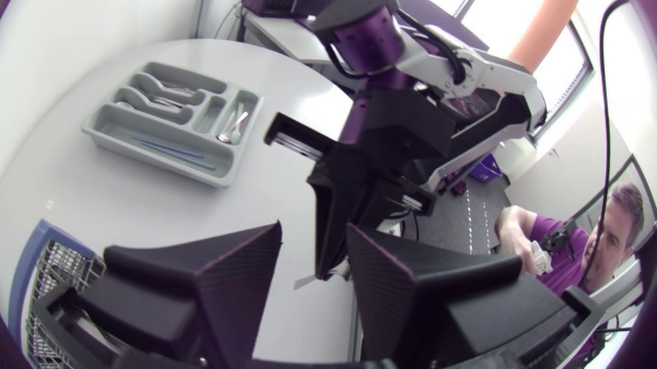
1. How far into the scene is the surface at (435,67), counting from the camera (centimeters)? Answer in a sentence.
Relative to the camera, the surface at (435,67) sits at a depth of 18.5 cm.
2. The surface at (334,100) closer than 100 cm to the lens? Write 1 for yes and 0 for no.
1
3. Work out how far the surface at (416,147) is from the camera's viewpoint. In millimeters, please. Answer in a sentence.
The distance between the lens and the surface at (416,147) is 140 mm.
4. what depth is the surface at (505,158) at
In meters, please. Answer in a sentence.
From the lens, the surface at (505,158) is about 2.667 m away.
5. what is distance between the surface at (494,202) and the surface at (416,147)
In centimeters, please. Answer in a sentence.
The estimated distance from the surface at (416,147) to the surface at (494,202) is 305.2 cm.
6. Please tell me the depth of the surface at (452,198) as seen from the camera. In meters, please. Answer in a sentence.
From the lens, the surface at (452,198) is about 1.941 m away.
